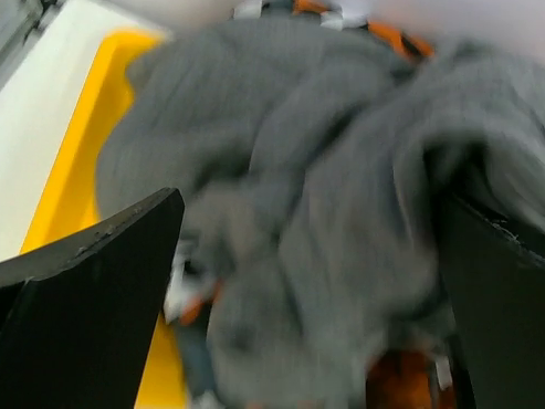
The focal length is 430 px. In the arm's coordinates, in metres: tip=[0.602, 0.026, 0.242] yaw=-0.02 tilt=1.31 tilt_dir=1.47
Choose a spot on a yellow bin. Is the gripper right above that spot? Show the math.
Yellow bin: at (66, 210)
Going straight down, the gripper lands at: (262, 237)
Gap right in the picture ≈ -0.121 m
Gap up in the picture ≈ 0.036 m
Picture right, in the arm's axes = (cos(yaw), sin(yaw)) = (cos(-0.02), sin(-0.02)) = (1.000, -0.020)
Picture up, in the arm's axes = (-sin(yaw), cos(yaw)) = (0.020, 1.000)
Move = gap right × picture right + gap up × picture up = -0.121 × (1.000, -0.020) + 0.036 × (0.020, 1.000) = (-0.120, 0.038) m
Goal = tip + move = (0.602, 0.026) + (-0.120, 0.038) = (0.482, 0.064) m
Length of the move = √((-0.120)² + 0.038²) = 0.126 m
Lined up (within 0.02 m)? 0.126 ≥ 0.02, so no
